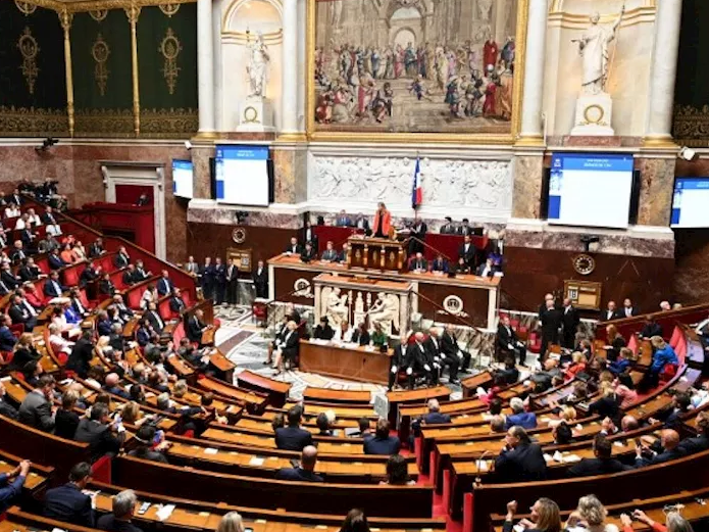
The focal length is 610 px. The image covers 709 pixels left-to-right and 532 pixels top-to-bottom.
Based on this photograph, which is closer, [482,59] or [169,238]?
[482,59]

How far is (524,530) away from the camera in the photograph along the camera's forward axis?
15.1 feet

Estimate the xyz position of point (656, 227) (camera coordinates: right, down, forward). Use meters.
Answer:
(7.62, -0.98, 15.05)

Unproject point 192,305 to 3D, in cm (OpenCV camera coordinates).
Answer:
(-424, 104, 1617)

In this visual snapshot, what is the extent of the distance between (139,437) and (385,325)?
8179 millimetres

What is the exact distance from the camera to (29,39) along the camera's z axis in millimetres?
20342

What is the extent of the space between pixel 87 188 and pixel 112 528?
19.4 m

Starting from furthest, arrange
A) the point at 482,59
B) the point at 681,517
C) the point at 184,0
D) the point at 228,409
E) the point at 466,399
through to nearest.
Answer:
the point at 184,0 > the point at 482,59 > the point at 466,399 > the point at 228,409 > the point at 681,517

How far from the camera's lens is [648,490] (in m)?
5.87

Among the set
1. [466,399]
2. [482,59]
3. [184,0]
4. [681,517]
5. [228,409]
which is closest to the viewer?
[681,517]

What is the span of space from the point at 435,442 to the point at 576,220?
10.3 meters

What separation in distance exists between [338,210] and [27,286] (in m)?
9.10

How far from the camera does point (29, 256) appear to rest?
1577 cm

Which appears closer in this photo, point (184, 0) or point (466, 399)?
point (466, 399)

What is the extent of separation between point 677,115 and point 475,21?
5.94m

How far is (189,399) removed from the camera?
935 cm

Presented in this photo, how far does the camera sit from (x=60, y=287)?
14546 millimetres

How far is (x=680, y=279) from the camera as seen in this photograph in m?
15.7

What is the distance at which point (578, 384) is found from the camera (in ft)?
29.1

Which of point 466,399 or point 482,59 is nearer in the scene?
point 466,399

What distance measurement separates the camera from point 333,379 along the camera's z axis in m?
13.4

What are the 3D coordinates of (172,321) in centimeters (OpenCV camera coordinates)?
(-425, 129, 1450)

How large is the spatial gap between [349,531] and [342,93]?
1581cm
